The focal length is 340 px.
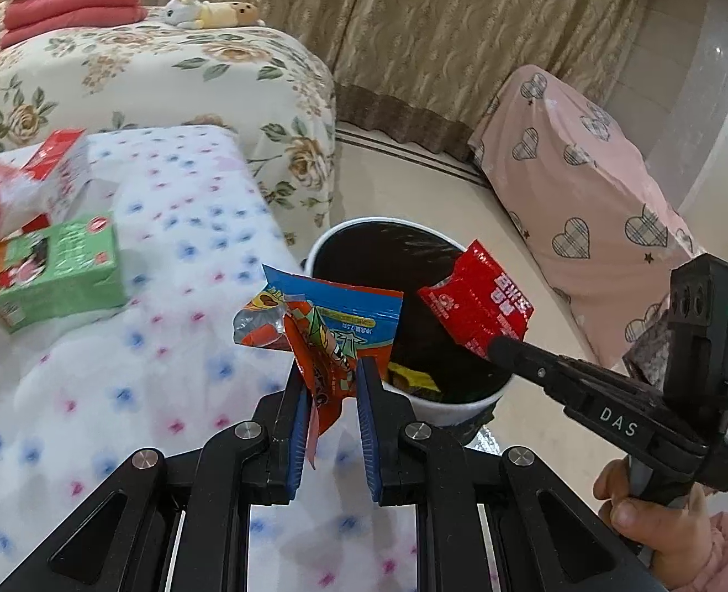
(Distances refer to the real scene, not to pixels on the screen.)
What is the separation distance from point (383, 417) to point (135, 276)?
16.7 cm

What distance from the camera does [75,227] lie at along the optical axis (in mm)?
137

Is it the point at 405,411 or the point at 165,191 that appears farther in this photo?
the point at 165,191

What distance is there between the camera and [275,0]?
4.012 ft

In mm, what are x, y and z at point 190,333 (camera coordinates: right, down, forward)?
(-90, 20, 161)

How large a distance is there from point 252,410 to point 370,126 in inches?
79.51

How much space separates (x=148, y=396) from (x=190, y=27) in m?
1.214

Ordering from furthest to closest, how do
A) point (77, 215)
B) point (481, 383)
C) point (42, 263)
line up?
point (481, 383) > point (77, 215) > point (42, 263)

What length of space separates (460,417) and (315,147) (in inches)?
27.94

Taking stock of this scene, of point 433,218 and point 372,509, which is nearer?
point 372,509

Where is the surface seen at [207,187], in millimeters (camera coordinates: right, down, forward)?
(-123, -86, 241)

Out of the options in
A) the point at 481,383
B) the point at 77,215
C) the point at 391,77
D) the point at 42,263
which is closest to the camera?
the point at 42,263

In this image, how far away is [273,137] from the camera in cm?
70.6

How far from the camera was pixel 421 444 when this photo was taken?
7.4cm

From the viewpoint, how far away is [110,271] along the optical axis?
0.134 meters

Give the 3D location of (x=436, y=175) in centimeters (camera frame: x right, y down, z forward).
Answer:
(40.5, -64.9, 175.1)

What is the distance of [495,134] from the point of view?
1.730 metres

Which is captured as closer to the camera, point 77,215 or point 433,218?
point 77,215

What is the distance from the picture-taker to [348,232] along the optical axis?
30.6cm

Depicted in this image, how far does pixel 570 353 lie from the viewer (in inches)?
44.90

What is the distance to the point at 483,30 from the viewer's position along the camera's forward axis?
4.612ft

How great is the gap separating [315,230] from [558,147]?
4.159ft

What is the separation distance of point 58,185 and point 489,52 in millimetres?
2124
